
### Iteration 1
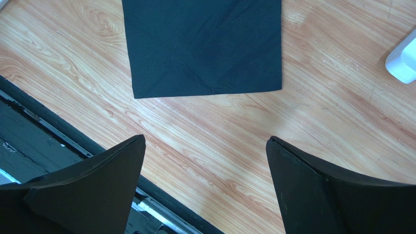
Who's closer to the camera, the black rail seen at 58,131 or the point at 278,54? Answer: Pretty sure it's the point at 278,54.

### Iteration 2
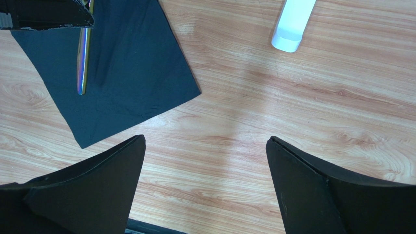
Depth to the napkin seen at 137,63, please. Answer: The depth is 0.275 m.
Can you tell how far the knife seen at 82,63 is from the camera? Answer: Around 0.266 m.

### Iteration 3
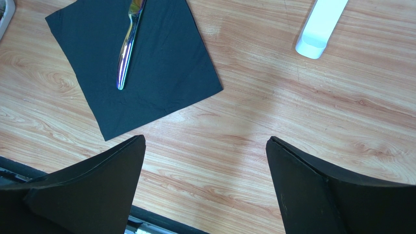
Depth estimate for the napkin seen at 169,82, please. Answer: About 0.294 m.
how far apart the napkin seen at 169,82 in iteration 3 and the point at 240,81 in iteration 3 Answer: About 0.098 m.

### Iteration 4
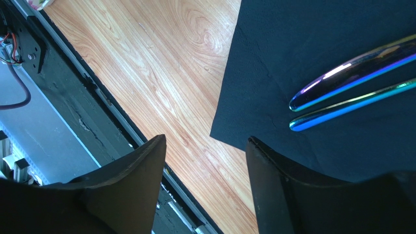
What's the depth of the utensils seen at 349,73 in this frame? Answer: About 0.141 m from the camera.
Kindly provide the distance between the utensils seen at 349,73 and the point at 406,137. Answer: I'd say 0.057 m.
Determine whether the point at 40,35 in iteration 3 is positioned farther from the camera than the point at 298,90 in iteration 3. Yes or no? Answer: Yes
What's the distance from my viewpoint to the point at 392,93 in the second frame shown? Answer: About 0.252 m.

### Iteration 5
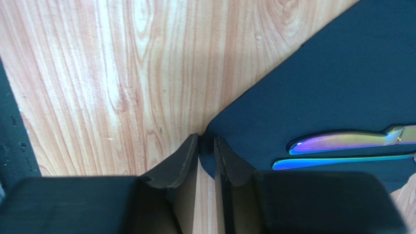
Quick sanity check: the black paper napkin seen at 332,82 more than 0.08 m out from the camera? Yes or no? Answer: Yes
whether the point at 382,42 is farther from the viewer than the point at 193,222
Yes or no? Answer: No
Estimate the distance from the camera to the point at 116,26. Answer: The point at 116,26 sits about 0.116 m away.
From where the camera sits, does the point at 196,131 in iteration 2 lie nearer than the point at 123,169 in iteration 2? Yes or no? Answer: No
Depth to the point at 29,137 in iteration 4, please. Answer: 0.547 m from the camera.
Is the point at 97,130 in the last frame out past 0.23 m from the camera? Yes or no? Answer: No
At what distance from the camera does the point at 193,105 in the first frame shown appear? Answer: Roughly 0.284 m.
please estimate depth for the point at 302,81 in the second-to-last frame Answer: About 0.160 m.
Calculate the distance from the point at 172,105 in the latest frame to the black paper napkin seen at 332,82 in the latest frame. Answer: Close to 0.119 m.
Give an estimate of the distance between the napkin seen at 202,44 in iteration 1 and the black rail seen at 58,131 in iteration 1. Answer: About 0.278 m apart.
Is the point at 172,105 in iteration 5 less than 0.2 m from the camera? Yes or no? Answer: Yes
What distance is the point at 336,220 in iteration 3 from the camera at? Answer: Roughly 0.069 m.
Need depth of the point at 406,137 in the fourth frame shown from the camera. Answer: About 0.140 m from the camera.
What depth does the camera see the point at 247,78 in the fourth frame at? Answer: Somewhere near 0.181 m.
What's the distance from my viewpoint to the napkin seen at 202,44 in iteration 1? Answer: 0.264 m or so.
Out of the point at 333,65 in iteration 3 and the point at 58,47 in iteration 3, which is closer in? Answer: Closer: the point at 333,65 in iteration 3
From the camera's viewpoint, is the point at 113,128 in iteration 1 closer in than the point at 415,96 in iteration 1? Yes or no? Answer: No
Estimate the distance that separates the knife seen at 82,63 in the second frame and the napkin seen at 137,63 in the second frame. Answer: The distance is about 0.068 m.
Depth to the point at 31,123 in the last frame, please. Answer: Its depth is about 0.126 m.
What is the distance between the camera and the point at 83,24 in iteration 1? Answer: Its depth is about 0.293 m.
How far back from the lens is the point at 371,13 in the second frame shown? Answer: 0.237 m or so.
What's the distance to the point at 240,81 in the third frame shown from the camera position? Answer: 0.279 m, roughly.
